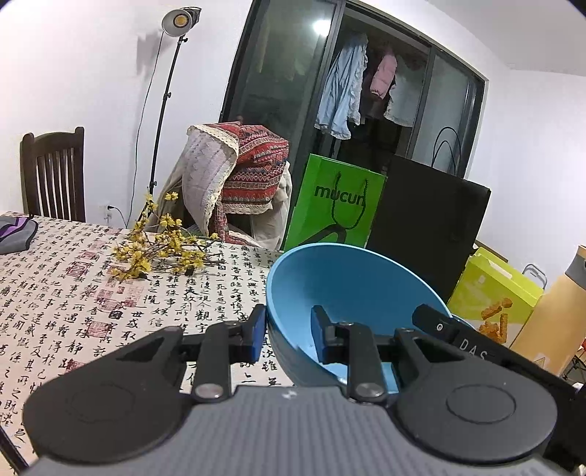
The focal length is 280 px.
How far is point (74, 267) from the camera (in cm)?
43.1
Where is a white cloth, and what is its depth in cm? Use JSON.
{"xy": [405, 91], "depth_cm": 257.4}
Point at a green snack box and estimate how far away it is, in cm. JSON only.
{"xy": [491, 291], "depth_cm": 49.9}
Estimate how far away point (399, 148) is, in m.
2.864
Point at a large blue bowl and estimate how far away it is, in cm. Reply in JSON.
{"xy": [357, 285], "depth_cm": 24.1}
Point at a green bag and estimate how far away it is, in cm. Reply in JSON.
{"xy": [336, 205], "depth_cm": 62.2}
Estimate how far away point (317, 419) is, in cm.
4.9
